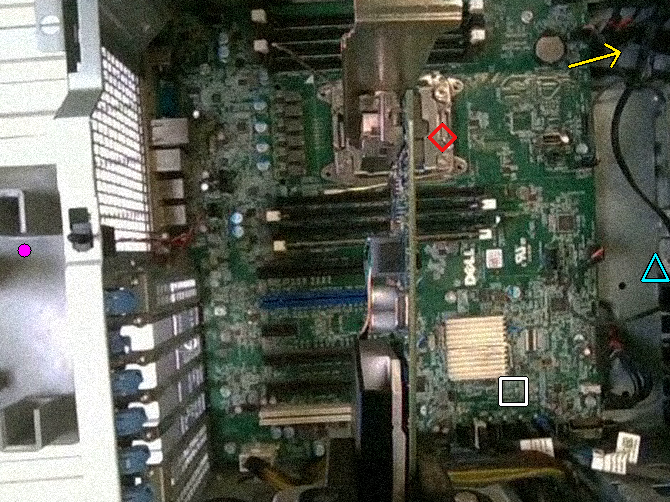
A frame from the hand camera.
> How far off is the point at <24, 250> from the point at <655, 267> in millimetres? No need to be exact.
468 mm
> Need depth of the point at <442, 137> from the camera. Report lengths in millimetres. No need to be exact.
395 mm
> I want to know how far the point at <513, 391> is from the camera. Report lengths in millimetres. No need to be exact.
400 mm
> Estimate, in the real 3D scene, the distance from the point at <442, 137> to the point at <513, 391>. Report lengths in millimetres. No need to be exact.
188 mm
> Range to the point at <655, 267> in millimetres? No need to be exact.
414 mm
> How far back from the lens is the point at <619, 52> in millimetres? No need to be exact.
414 mm
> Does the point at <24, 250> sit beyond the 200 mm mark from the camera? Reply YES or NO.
YES
